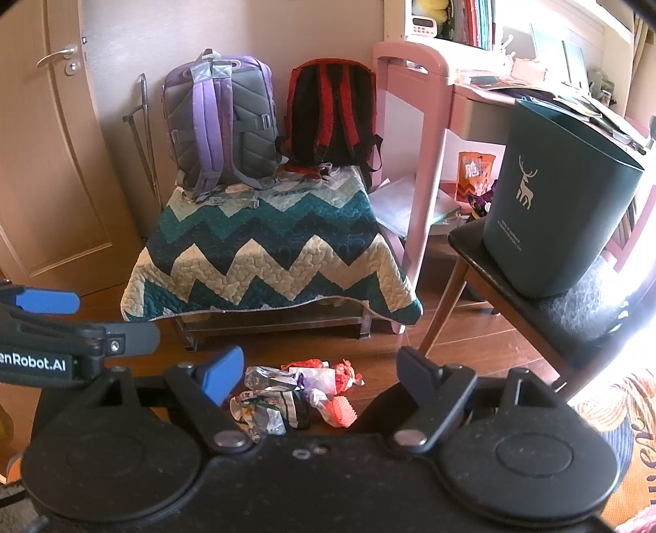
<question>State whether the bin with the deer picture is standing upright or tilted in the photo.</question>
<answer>Tilted</answer>
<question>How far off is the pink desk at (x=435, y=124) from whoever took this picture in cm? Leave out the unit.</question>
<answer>50.8</answer>
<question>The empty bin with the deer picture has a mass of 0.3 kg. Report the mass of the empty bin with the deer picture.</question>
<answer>The empty bin has a mass of 0.3 kg.</answer>
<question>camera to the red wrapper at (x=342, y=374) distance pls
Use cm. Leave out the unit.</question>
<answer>79.6</answer>
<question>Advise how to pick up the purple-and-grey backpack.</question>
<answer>Grip its top handle and lift</answer>
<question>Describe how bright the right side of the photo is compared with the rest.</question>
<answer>The right side is brighter, with strong light washing out part of the area near the chair.</answer>
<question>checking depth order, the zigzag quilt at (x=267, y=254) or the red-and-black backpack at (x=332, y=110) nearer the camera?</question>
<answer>zigzag quilt</answer>
